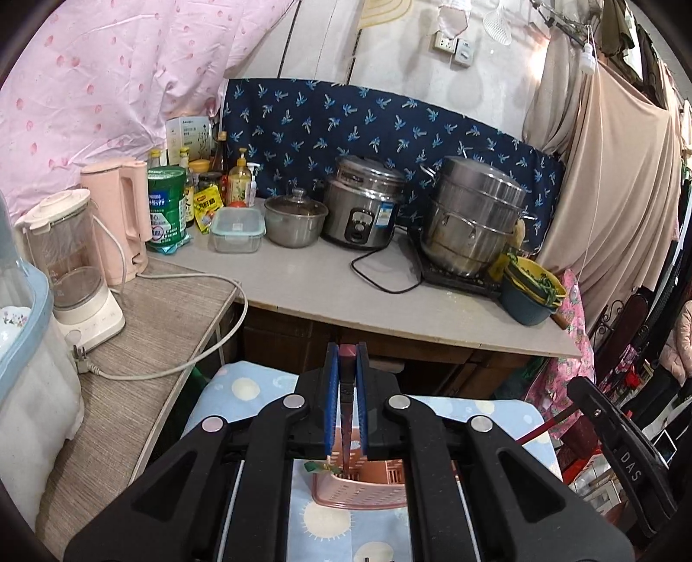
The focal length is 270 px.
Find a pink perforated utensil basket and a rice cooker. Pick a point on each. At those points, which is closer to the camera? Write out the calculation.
Pink perforated utensil basket: at (359, 497), depth ≈ 22.3 cm
Rice cooker: at (361, 210), depth ≈ 73.1 cm
Comparison: 22.3 < 73.1
Answer: pink perforated utensil basket
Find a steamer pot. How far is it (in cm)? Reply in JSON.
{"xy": [472, 216], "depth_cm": 63.9}
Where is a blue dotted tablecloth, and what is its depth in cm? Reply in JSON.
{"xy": [242, 389], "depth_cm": 38.6}
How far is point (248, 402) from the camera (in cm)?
37.0
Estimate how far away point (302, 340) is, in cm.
74.6
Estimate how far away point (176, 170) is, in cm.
52.3
